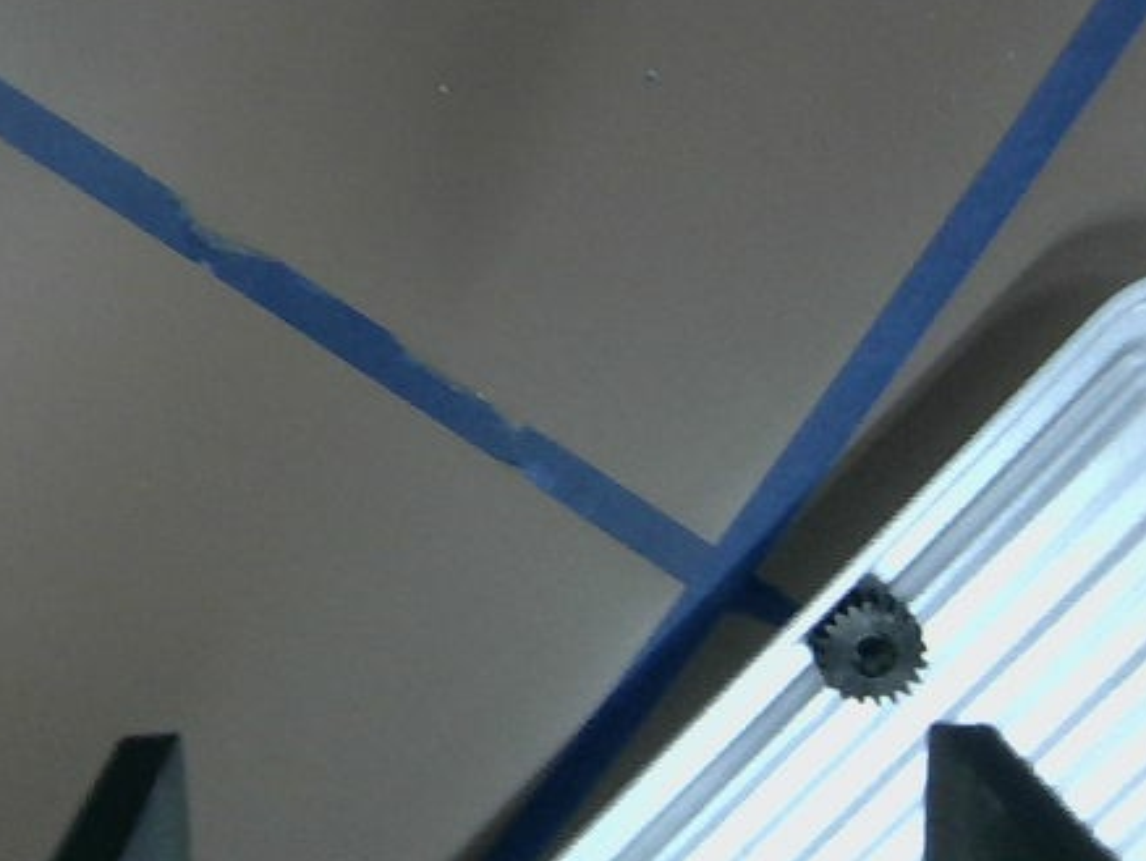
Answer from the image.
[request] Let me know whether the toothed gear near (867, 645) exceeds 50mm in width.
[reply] No.
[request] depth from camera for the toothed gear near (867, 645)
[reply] 24.1cm.
